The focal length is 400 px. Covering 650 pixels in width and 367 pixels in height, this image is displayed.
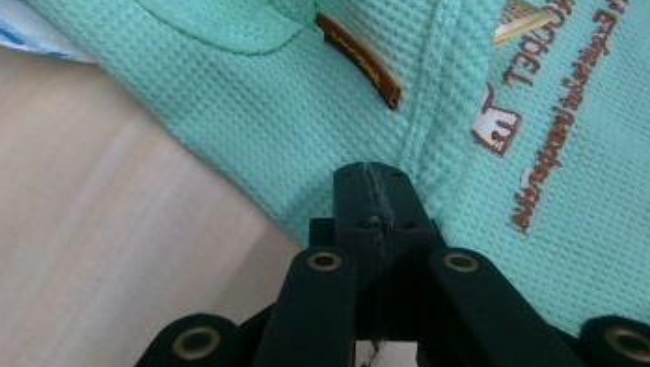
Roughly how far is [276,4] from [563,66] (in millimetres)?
95

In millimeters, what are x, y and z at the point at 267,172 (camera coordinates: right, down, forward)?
(-14, -3, 97)

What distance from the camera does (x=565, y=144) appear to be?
12.3 centimetres

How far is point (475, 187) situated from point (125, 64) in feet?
0.299

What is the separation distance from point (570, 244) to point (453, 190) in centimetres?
4.6

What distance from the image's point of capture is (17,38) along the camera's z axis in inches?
3.83

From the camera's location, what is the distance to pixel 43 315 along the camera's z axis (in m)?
0.102

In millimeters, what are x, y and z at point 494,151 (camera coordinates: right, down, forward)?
(48, -9, 114)

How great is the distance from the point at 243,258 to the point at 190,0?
70 mm

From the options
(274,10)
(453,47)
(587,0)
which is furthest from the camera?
(587,0)

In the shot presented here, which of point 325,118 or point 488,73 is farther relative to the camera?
point 488,73

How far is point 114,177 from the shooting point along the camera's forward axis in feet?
0.367

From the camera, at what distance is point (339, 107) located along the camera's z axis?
101 millimetres

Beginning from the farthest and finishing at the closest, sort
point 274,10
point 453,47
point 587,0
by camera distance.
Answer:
point 587,0 > point 274,10 > point 453,47

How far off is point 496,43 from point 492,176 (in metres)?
0.054

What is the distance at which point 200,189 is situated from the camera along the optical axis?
4.44 inches

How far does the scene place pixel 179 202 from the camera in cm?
11.1

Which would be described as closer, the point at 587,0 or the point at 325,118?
the point at 325,118

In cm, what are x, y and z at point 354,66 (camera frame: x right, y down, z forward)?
(0.8, -3.0, 10.3)

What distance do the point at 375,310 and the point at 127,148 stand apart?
3.26 inches

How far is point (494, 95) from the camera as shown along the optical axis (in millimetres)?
126

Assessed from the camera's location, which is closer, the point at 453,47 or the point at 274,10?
the point at 453,47

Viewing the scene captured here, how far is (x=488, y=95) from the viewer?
0.413ft
